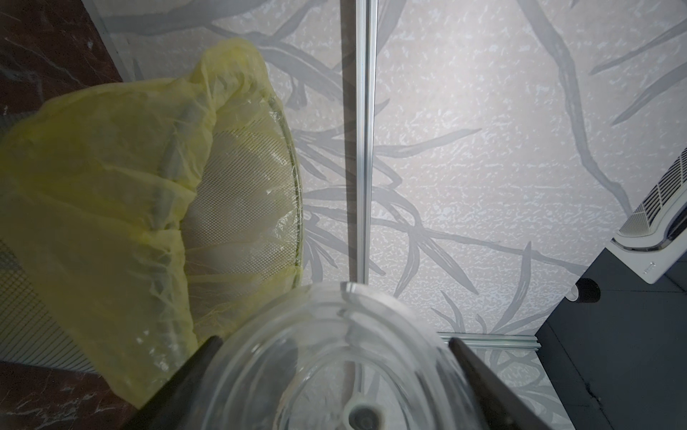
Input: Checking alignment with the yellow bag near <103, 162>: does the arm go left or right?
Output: left
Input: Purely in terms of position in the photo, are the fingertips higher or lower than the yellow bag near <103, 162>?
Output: lower
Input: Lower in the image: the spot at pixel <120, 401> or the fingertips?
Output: the spot at pixel <120, 401>
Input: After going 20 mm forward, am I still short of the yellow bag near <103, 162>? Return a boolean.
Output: true
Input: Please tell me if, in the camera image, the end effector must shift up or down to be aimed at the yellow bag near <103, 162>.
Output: up
